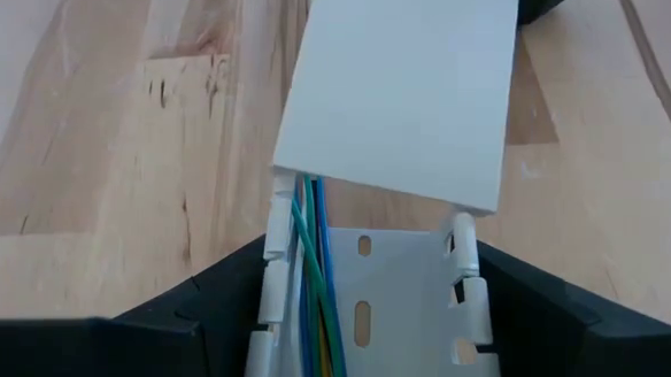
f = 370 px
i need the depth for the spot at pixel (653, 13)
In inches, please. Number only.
6.6
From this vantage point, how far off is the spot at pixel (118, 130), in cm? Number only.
15.3
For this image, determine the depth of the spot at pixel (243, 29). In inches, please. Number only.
6.9
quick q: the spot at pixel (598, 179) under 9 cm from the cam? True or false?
False.
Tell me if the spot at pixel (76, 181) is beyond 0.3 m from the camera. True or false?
False.
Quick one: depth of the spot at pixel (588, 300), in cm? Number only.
6.6
